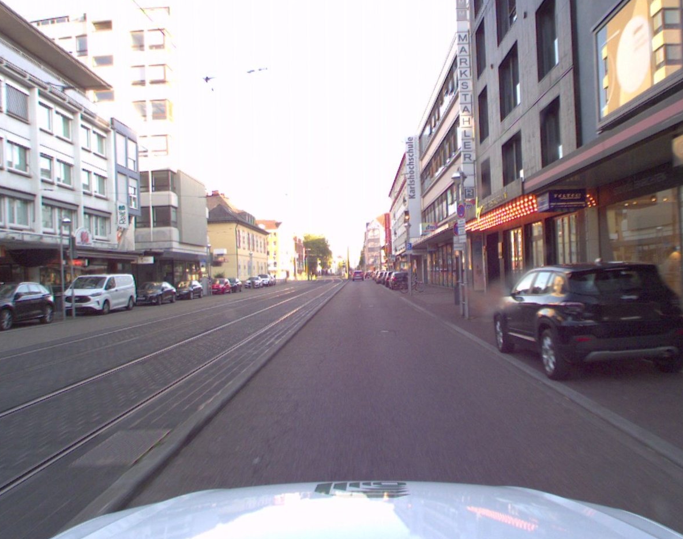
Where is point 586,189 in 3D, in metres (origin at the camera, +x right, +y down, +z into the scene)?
(6.51, -2.08, 14.74)

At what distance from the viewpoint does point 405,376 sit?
8045mm

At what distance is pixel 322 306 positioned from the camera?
77.8 ft

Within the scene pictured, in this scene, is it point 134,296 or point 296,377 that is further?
point 134,296

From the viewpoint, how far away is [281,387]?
7430mm

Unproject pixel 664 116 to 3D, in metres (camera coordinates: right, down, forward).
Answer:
(4.99, -2.34, 8.57)

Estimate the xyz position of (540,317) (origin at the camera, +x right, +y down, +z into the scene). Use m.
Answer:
(2.64, 0.63, 7.39)

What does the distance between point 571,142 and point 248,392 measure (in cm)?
1309

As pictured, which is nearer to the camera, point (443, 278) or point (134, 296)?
point (134, 296)

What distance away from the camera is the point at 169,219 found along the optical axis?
168ft

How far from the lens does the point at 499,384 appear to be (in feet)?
23.9

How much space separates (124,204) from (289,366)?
33103 mm

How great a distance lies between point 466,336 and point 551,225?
8.49 metres

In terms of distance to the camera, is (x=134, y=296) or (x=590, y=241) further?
(x=134, y=296)

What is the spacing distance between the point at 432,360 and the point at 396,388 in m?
2.44

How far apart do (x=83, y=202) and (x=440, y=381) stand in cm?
3287

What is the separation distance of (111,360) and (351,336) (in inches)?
208

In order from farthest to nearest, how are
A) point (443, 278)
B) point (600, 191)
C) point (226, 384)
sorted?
point (443, 278) → point (600, 191) → point (226, 384)

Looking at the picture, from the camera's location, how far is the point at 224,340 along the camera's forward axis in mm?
12362

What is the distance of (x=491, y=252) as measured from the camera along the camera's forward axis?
28331 mm

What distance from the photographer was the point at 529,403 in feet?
21.4

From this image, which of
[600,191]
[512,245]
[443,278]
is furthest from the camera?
[443,278]

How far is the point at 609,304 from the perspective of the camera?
684 centimetres
